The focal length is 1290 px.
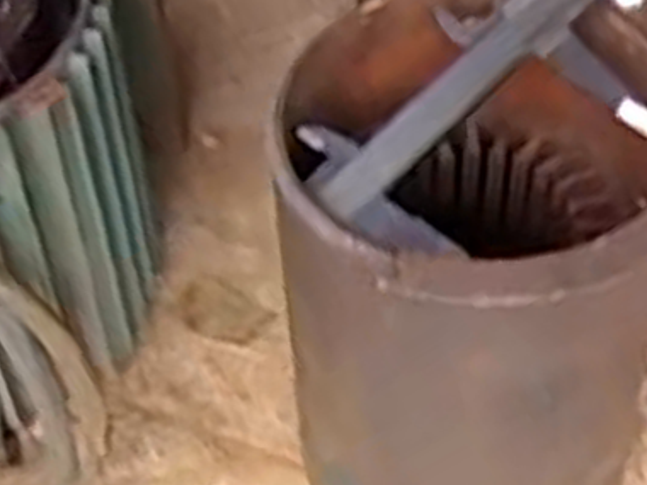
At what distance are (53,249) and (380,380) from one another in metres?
0.148

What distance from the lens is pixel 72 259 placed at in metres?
0.487

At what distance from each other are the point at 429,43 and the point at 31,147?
0.468 ft

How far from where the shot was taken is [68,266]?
0.488 m

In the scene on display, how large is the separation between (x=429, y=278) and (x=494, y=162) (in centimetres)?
12.2

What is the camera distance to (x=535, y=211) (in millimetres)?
447

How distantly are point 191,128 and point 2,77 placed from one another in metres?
0.211

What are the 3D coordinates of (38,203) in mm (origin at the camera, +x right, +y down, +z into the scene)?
(-103, -14, 463)

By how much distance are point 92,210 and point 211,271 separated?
4.43 inches

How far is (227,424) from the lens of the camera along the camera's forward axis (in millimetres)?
538

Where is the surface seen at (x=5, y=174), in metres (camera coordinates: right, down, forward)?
(-0.110, -0.024, 0.446)

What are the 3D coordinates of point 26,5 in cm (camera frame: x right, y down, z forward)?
(-10.6, -8.4, 45.2)

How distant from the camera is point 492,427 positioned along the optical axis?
39.4 centimetres

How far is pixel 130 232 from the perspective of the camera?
0.528 meters

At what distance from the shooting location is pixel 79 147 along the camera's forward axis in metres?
0.462

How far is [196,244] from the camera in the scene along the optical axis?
0.601 metres

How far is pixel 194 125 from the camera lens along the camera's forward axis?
2.139 feet

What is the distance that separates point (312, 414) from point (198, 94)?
0.270m
